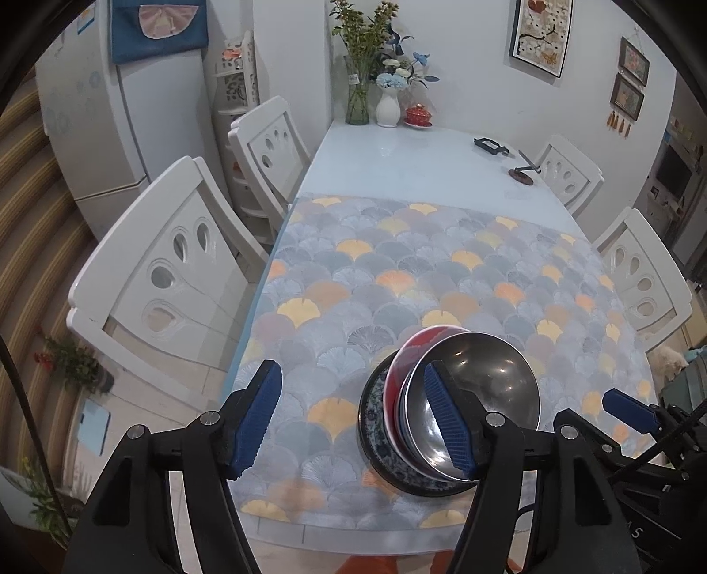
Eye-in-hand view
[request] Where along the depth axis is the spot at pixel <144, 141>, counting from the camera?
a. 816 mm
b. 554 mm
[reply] b
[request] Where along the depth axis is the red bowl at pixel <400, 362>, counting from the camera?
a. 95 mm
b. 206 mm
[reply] b
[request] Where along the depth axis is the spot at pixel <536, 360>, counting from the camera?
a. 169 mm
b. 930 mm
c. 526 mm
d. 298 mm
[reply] d
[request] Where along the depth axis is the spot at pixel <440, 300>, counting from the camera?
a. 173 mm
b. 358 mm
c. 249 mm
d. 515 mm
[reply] b
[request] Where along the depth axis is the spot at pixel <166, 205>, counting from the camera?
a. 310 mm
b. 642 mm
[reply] a
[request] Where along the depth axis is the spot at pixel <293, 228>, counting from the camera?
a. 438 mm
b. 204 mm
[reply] a
